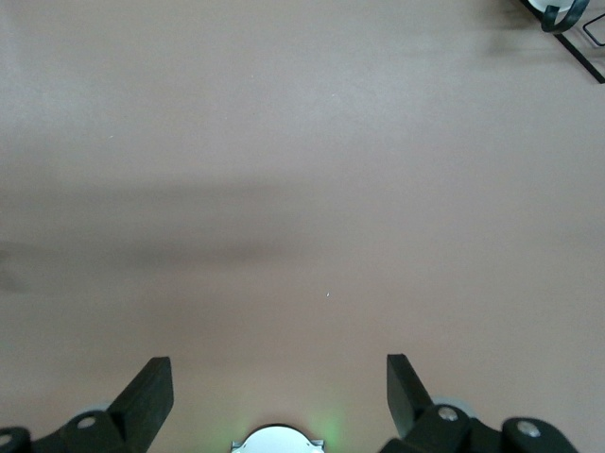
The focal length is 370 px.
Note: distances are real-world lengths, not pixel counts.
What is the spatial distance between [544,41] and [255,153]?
1.535 ft

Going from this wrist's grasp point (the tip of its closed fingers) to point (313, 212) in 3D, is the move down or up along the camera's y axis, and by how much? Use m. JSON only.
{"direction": "up", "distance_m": 0.085}

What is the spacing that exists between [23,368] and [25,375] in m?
0.014

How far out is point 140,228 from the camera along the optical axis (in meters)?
0.608

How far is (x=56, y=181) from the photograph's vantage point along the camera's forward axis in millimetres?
586

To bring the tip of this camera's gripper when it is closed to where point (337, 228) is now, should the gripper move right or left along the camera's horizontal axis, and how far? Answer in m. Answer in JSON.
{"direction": "right", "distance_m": 0.066}

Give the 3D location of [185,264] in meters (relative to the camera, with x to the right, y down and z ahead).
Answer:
(-0.204, 0.063, 0.625)

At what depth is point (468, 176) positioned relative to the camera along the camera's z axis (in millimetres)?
594

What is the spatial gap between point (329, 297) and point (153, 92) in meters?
0.437

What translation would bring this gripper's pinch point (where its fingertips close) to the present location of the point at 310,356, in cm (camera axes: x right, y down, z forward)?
(2.1, 17.7, 50.9)

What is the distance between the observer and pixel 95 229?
60.7 cm

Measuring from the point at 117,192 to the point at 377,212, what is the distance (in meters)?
0.427

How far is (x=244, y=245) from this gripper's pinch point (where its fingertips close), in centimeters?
46.4

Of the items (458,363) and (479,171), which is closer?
(479,171)

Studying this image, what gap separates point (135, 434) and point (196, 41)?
1.811 feet

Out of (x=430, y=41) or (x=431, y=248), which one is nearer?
(x=430, y=41)

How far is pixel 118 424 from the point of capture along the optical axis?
0.111m

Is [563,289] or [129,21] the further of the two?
[563,289]

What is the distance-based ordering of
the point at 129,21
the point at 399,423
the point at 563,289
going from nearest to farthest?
the point at 399,423 < the point at 129,21 < the point at 563,289

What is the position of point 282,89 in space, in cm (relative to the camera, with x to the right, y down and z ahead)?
(-3.5, -21.2, 55.6)

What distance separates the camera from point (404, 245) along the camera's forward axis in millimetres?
622

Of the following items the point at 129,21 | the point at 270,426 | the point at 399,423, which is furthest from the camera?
the point at 270,426

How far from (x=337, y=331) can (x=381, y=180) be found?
0.921ft

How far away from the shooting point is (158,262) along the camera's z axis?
24.52 inches

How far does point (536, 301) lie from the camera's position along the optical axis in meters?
0.652

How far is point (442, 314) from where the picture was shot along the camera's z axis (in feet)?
2.152

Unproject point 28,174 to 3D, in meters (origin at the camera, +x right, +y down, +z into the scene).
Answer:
(-0.443, -0.087, 0.582)
